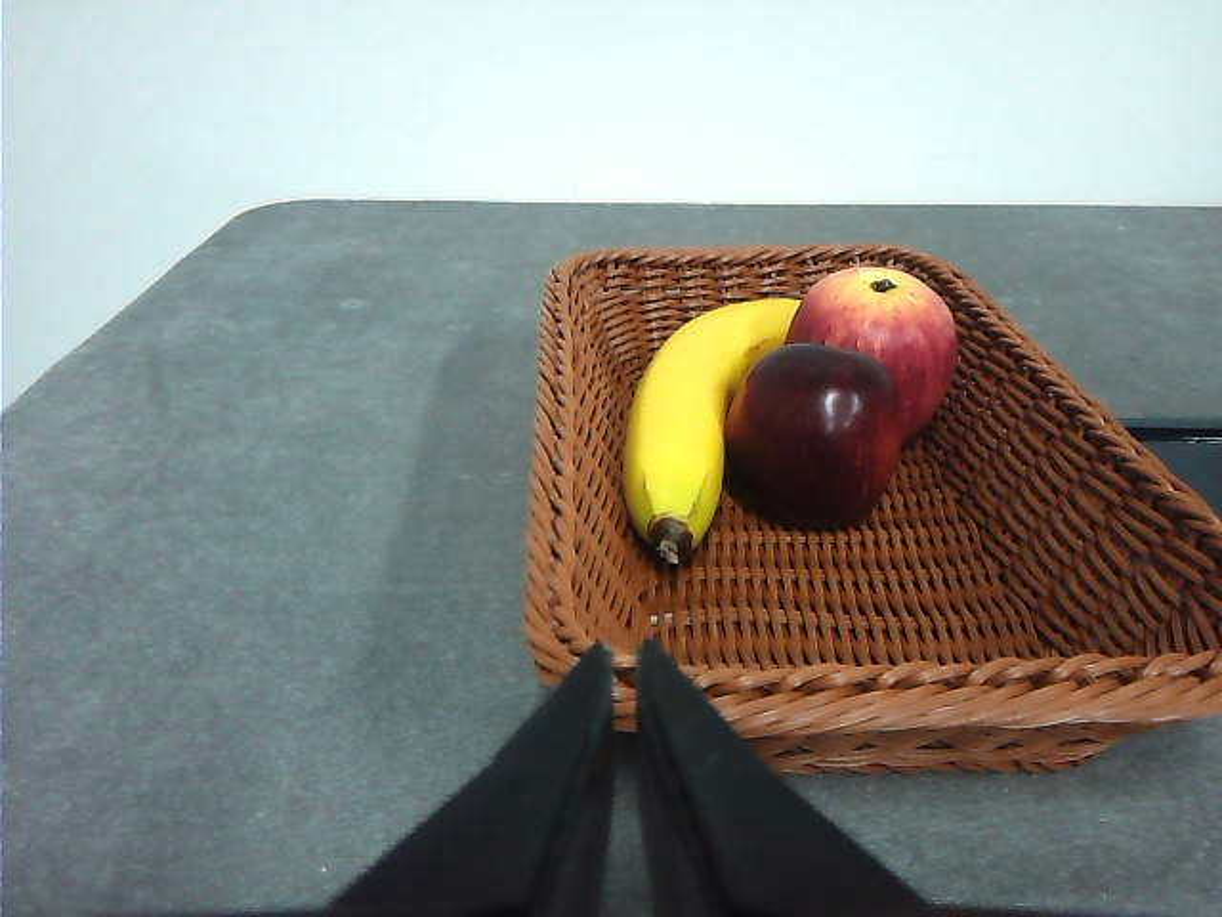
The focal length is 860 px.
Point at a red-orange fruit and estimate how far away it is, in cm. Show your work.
Pixel: (881, 331)
Endpoints: (819, 281), (947, 390)
Span in the image = √((947 − 819)² + (390 − 281)²) = 168 px
Real span ≈ 6.8 cm
Distance from the camera = focal length × real span ÷ span in the image = 860 × 6.8 ÷ 168 = 34.8 cm
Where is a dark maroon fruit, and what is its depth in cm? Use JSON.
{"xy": [812, 432], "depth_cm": 30.1}
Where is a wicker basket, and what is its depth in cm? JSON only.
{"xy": [842, 698], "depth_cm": 19.5}
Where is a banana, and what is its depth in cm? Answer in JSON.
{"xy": [690, 423], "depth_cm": 31.9}
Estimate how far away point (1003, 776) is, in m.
0.247
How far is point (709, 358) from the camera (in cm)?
35.8
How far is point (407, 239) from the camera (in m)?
0.634
